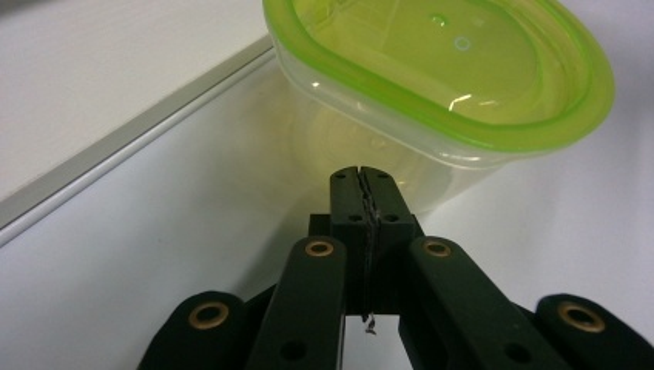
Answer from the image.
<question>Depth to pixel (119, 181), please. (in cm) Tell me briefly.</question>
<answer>It's about 11.6 centimeters away.</answer>
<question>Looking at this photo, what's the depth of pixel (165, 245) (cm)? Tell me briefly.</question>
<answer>About 10.7 centimeters from the camera.</answer>
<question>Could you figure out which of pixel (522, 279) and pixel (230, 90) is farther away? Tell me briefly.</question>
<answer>Pixel (230, 90) is the farther one.</answer>
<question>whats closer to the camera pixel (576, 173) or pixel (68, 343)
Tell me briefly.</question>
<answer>pixel (68, 343)</answer>
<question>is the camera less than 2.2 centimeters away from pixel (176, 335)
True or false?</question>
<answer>false</answer>
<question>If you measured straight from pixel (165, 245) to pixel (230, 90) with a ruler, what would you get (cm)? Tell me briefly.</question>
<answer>roughly 7.6 centimeters</answer>
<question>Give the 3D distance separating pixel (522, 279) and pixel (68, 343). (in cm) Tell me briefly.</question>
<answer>Just about 14.6 centimeters.</answer>
